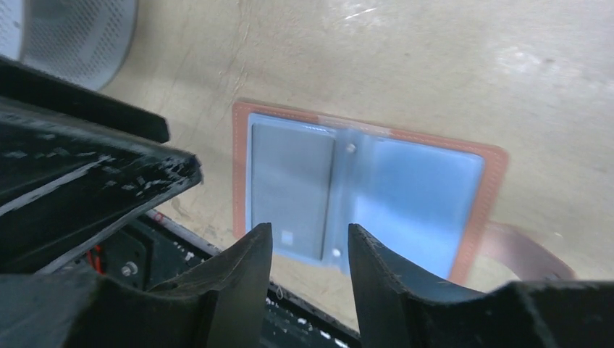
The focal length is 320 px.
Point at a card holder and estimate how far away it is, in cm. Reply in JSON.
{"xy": [331, 172], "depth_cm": 18.9}
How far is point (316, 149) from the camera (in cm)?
18.8
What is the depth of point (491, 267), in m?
0.178
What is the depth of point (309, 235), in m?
0.209
